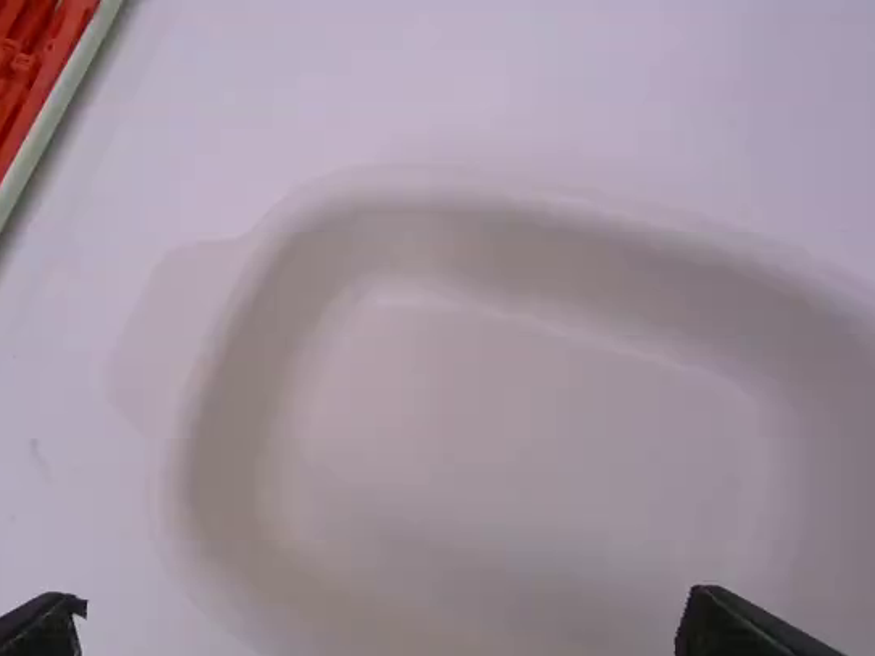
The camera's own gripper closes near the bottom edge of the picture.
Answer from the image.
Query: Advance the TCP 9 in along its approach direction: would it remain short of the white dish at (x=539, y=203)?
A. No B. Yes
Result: A. No
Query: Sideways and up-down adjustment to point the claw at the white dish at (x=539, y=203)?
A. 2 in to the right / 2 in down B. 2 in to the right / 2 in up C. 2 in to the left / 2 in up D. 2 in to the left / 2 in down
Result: B. 2 in to the right / 2 in up
